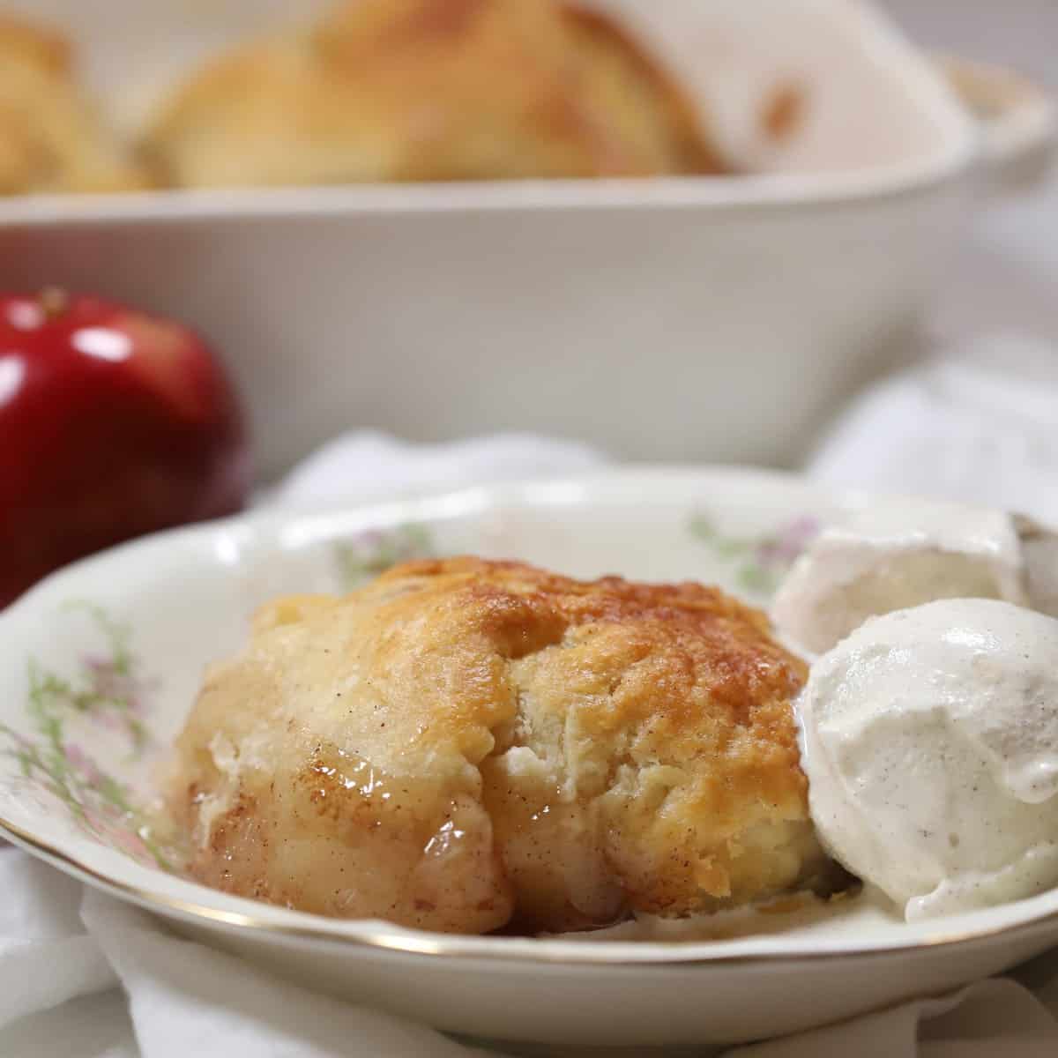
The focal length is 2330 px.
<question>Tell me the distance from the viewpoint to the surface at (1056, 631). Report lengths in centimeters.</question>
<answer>38.3 cm from the camera.</answer>
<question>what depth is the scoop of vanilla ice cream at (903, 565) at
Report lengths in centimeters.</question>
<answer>It's roughly 41.0 cm from the lens.</answer>
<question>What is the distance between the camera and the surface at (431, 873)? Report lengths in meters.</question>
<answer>About 0.362 m from the camera.</answer>
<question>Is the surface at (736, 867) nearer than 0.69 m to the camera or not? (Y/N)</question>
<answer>Y</answer>
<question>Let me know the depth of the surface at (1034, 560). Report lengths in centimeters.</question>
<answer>40.5 cm.</answer>
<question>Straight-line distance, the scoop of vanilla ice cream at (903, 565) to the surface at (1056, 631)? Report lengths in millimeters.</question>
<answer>Straight line: 36 mm.</answer>
